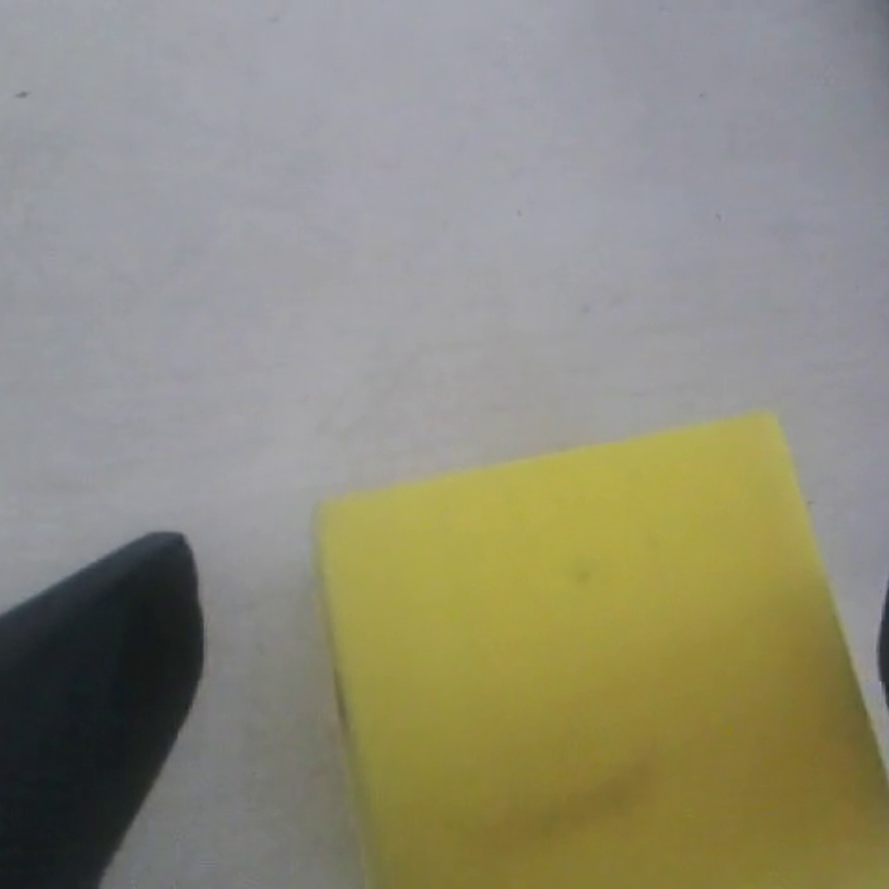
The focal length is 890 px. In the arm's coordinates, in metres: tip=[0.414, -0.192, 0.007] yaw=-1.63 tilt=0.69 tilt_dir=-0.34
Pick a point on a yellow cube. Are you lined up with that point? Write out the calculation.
Yellow cube: at (597, 680)
Spot straight below the gripper: (555, 612)
Error right in the picture ≈ 0.001 m
Error up in the picture ≈ -0.009 m
Picture right, in the arm's axes = (cos(yaw), sin(yaw)) = (cos(-1.63), sin(-1.63)) = (-0.059, -0.998)
Picture up, in the arm's axes = (-sin(yaw), cos(yaw)) = (0.998, -0.059)
Move = error right × picture right + error up × picture up = 0.001 × (-0.059, -0.998) + (-0.009) × (0.998, -0.059) = (-0.009, 0.000) m
New position = tip + move = (0.414, -0.192) + (-0.009, 0.000) = (0.405, -0.192) m
Distance to move = √((-0.009)² + 0.000²) = 0.009 m
Lined up (within 0.02 m)? 0.009 < 0.02, so yes
